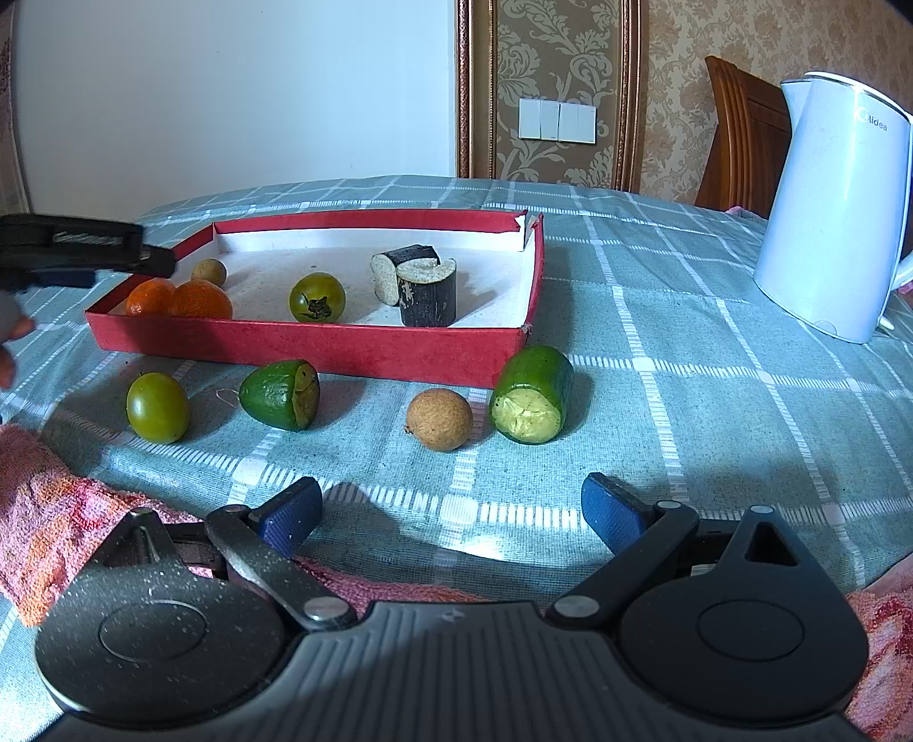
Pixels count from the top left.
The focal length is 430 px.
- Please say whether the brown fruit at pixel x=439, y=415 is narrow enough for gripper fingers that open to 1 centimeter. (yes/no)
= no
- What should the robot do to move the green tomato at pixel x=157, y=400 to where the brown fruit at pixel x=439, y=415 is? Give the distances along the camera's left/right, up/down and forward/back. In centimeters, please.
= 13.0 right; 0.5 down; 0.4 forward
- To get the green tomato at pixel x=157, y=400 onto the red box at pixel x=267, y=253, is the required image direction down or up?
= up
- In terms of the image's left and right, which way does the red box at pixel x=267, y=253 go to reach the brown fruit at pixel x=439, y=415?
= right
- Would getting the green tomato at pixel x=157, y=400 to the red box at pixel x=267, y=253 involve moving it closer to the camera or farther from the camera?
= farther
